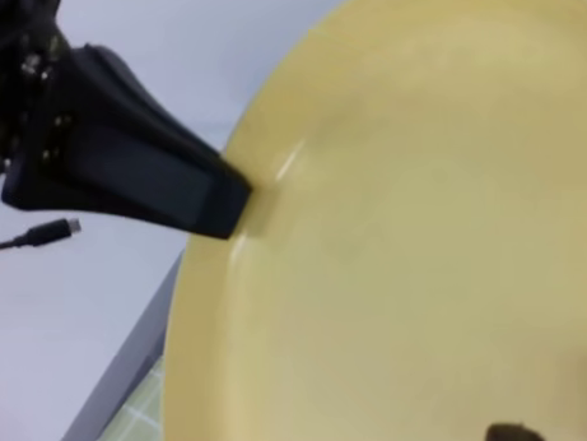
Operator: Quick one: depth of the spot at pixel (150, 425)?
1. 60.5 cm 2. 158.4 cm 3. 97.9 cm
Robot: 1
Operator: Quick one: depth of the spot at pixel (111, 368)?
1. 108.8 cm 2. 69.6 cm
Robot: 2
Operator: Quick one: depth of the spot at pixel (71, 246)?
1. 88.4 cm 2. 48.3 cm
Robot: 1
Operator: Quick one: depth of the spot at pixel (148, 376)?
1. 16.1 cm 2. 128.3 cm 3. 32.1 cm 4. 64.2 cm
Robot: 4
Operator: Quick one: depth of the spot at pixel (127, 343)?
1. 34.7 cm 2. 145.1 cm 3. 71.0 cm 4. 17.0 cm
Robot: 3
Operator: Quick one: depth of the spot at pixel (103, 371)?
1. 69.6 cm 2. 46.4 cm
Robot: 1
